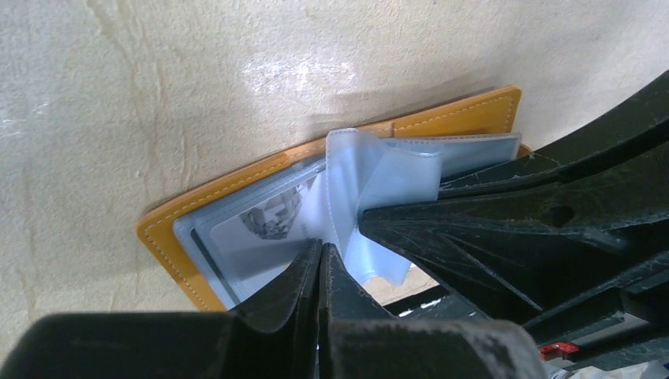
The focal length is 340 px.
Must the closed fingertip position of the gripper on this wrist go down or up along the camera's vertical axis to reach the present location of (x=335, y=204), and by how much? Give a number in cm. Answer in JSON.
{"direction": "up", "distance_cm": 1.9}

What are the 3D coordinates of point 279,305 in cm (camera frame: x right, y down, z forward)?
(-1.4, 2.6, 7.9)

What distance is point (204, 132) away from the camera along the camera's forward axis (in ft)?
0.364

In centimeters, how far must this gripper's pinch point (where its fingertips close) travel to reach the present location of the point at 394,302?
11.4

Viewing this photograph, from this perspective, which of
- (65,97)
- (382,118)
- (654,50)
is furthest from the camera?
(654,50)

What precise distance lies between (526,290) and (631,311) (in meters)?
0.032

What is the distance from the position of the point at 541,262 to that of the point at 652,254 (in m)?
0.036

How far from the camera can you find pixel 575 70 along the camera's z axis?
0.568ft

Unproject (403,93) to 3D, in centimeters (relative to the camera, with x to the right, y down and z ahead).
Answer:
(2.6, -4.0, 13.6)

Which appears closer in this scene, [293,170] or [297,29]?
[297,29]

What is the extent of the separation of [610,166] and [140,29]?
0.144m

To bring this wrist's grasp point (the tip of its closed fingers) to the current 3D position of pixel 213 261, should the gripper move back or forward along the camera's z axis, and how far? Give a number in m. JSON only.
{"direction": "back", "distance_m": 0.019}

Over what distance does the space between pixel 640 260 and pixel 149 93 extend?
0.149 m

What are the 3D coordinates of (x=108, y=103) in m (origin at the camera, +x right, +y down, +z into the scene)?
(-0.065, -0.025, 0.095)

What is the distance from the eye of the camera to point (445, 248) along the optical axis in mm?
141

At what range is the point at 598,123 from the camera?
114 mm

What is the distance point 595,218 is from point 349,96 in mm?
87

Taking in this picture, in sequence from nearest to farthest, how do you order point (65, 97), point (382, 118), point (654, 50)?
point (65, 97)
point (382, 118)
point (654, 50)

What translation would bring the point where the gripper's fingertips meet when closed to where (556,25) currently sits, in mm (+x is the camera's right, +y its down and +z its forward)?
(105, -99, 1)

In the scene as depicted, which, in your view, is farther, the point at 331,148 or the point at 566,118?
the point at 566,118

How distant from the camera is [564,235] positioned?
113mm

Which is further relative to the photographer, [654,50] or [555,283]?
[654,50]

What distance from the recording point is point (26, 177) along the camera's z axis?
0.096 m

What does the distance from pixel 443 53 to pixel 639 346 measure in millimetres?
119

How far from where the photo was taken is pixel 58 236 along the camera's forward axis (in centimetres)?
11.0

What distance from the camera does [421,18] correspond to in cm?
12.0

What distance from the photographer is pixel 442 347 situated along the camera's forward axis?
3.1 cm
